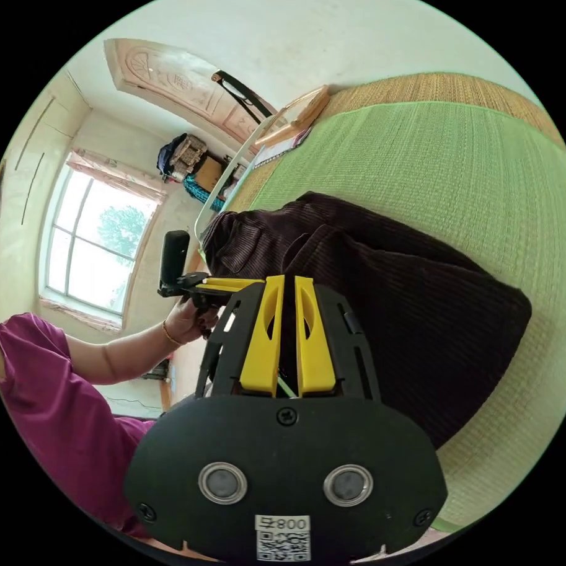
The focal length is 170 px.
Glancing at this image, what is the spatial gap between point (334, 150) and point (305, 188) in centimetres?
18.5

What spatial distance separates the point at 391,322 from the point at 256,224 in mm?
533

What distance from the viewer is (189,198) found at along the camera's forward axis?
313.9 cm

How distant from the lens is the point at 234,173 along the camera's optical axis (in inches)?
100.35

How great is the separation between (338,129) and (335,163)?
0.768ft

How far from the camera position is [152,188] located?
2.60 meters

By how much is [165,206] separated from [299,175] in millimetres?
3610

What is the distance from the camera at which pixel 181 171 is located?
6.840 feet

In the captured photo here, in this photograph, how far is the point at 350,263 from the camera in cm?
28.2

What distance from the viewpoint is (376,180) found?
13.56 inches

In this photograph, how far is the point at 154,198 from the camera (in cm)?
271.7

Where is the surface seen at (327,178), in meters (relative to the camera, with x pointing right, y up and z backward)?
(0.135, 0.324, -0.474)

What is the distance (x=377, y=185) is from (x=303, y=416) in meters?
0.46

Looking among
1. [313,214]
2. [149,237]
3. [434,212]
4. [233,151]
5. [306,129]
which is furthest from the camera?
[149,237]

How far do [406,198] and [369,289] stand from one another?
0.23m

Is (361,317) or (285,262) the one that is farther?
(285,262)

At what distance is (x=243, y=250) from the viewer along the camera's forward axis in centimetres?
60.0

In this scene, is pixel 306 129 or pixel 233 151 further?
pixel 233 151

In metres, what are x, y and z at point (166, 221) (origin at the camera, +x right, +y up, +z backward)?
(-2.450, 1.289, -3.078)

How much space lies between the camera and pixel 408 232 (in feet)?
0.74

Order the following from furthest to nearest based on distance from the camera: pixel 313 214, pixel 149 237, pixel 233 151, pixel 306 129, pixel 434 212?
pixel 149 237 → pixel 233 151 → pixel 306 129 → pixel 313 214 → pixel 434 212

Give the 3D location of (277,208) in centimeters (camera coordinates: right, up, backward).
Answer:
(-2.3, 27.9, -62.3)

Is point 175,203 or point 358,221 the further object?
point 175,203
